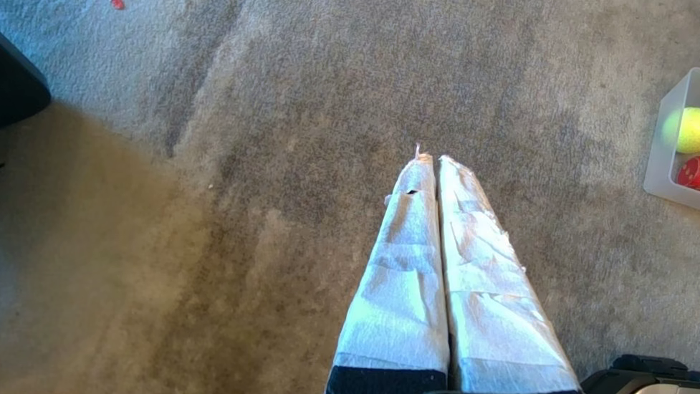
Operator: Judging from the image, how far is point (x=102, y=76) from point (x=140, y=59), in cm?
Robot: 6.0 cm.
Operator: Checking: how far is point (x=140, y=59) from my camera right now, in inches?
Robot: 28.3 in.
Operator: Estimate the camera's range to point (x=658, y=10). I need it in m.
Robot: 0.706 m.
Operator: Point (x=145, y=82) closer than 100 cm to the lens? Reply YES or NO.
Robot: YES.
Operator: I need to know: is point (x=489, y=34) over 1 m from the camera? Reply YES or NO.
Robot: NO.
